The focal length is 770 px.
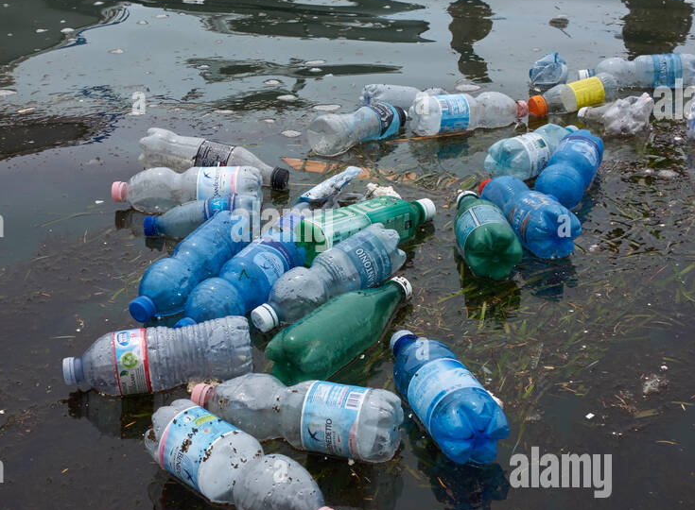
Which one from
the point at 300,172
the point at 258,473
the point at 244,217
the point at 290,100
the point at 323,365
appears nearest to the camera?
the point at 258,473

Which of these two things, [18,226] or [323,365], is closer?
[323,365]

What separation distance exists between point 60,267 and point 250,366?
3.41 ft

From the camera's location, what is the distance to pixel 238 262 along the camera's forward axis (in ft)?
9.71

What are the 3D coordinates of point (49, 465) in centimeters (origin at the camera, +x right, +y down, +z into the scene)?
(-88, 63, 222)

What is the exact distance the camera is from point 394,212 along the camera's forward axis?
3396mm

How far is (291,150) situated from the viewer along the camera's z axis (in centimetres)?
417

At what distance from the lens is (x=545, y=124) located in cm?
456

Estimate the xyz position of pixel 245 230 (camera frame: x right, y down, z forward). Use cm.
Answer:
(-43, -10, 323)

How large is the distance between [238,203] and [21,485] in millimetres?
1589

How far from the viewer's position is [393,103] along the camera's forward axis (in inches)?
184

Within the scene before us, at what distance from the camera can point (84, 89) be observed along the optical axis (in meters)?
4.99

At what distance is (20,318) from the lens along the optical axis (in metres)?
2.81

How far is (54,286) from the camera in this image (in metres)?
3.01

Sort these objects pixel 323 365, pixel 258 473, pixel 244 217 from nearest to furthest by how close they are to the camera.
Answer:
pixel 258 473
pixel 323 365
pixel 244 217

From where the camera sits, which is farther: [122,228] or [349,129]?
[349,129]

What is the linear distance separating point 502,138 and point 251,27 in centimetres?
271

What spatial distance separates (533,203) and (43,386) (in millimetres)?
2032

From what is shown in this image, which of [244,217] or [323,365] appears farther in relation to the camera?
[244,217]

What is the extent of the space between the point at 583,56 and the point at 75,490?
4.62m

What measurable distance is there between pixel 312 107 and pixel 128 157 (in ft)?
3.95

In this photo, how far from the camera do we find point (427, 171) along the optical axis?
4.01 metres

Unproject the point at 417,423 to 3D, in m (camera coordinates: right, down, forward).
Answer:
(0.21, 0.53, 2.42)
